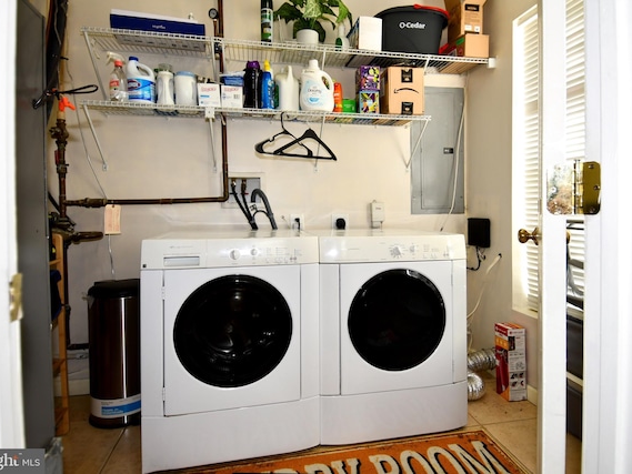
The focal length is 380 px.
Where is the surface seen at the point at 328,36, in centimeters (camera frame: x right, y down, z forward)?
(8, -131, 247)

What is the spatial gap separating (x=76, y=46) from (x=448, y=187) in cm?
250

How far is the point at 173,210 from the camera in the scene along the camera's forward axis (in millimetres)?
2377

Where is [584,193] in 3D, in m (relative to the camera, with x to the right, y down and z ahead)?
(0.50, -0.08, 0.69)

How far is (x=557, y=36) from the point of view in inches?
28.9

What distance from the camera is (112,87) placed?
2004 millimetres

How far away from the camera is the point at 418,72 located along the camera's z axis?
2.25 meters

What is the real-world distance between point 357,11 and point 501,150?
130 cm

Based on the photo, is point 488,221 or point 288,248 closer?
point 288,248

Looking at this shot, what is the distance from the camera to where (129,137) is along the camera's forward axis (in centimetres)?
231

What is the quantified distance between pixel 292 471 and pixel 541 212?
1458 mm

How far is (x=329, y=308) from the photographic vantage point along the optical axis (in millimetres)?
1708

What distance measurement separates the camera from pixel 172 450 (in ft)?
5.24

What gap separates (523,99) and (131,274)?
2585 millimetres

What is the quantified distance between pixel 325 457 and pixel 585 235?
4.77 ft

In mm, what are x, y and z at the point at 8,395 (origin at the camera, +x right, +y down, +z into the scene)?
(-419, 216, 527)

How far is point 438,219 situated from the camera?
2.68 m

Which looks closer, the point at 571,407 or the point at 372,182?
the point at 571,407

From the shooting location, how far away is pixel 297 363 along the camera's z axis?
1.68m

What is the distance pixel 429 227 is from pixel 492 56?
3.79 feet
